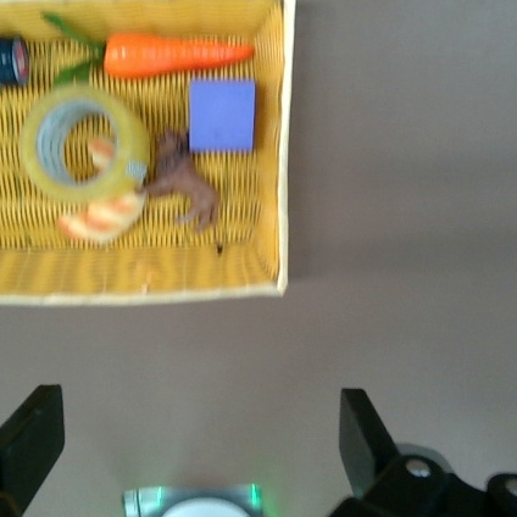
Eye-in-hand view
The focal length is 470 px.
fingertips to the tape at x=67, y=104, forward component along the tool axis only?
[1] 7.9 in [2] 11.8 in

2

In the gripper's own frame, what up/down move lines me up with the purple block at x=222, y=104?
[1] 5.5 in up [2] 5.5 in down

1

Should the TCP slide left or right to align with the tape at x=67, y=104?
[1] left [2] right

1

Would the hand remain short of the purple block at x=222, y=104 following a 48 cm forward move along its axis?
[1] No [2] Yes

1

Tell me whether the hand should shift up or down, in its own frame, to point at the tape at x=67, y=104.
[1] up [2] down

1

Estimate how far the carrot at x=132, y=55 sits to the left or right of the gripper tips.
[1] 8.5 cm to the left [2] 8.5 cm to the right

1

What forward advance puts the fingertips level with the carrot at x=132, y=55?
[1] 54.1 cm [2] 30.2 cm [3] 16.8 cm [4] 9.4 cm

2

